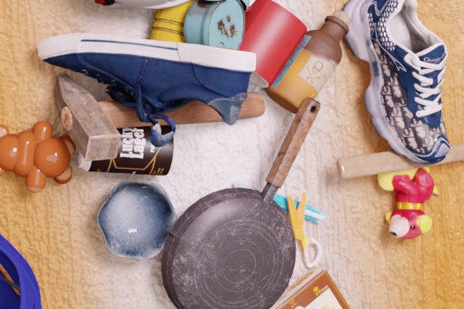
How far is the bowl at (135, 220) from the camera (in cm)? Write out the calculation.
Edge pixels: (96, 217), (175, 217)
Actual size ≈ 10.8 cm
Apparent size = 175 - 96 = 79 px
Focal length ≈ 810 px
Distance from the camera = focal length · actual size / apparent size = 810 · 10.8 / 79 = 110.7 cm
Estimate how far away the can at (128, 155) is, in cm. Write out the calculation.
Edge pixels: (77, 151), (172, 156)
Actual size ≈ 12.9 cm
Apparent size = √((172 - 77)² + (156 - 151)²) = 95 px
Distance from the camera = focal length · actual size / apparent size = 810 · 12.9 / 95 = 110.0 cm
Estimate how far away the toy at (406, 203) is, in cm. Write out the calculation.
Edge pixels: (407, 170), (406, 239)
Actual size ≈ 10.4 cm
Apparent size = √((407 - 406)² + (239 - 170)²) = 69 px
Distance from the camera = focal length · actual size / apparent size = 810 · 10.4 / 69 = 122.1 cm
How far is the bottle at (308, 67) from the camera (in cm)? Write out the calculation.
Edge pixels: (347, 14), (280, 105)
Actual size ≈ 16.2 cm
Apparent size = √((347 - 280)² + (105 - 14)²) = 113 px
Distance from the camera = focal length · actual size / apparent size = 810 · 16.2 / 113 = 116.1 cm
